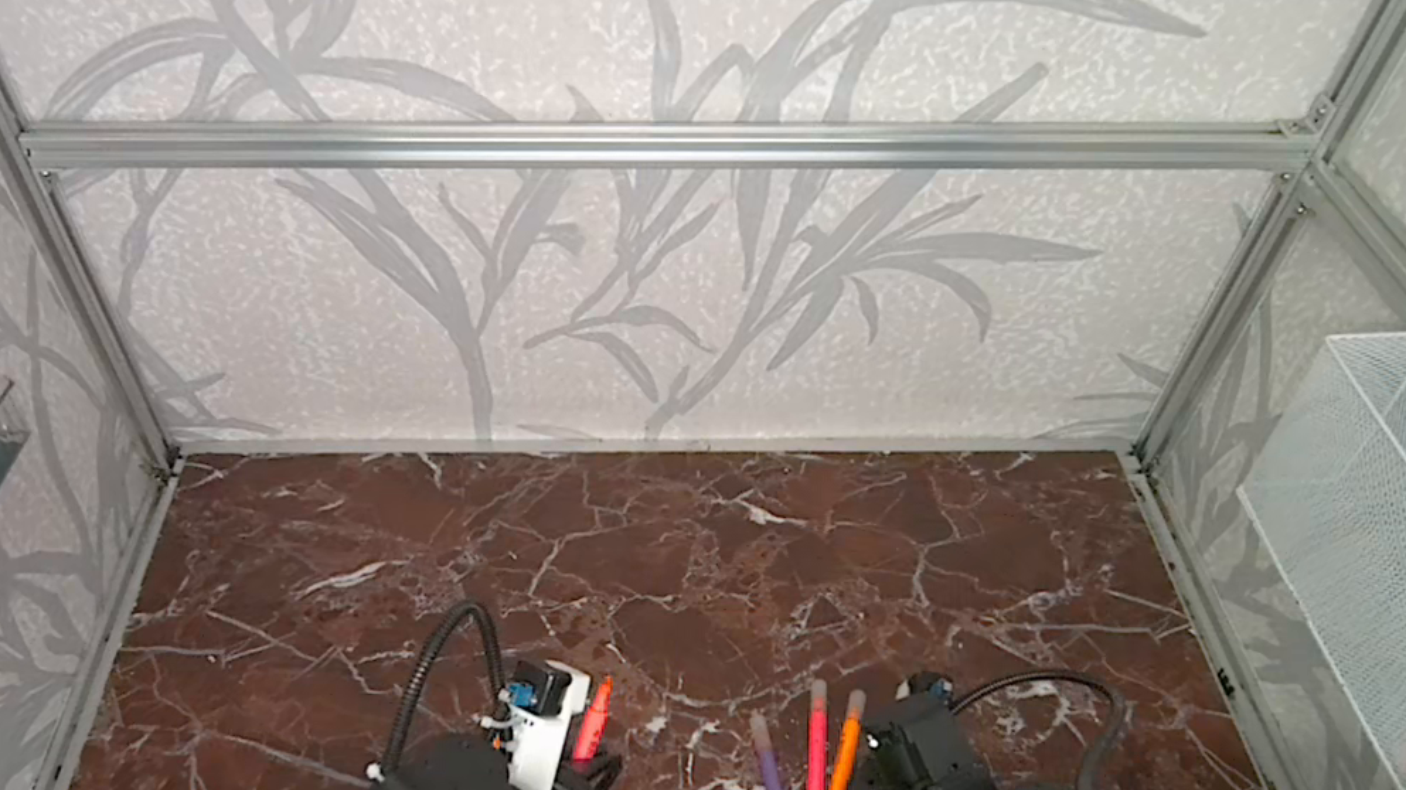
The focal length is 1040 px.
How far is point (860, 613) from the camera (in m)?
1.088
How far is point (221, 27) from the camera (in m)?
0.901
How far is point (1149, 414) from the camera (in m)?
1.242
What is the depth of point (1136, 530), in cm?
116.5
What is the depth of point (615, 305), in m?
1.134
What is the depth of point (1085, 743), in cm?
99.2
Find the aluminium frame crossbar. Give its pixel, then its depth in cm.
(521, 146), 97.5 cm
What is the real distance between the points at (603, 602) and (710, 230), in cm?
40.0
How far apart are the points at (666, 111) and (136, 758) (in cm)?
78.5
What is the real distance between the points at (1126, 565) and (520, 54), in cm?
81.4
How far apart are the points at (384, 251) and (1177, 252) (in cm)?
82.3
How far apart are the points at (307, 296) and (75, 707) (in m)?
0.490
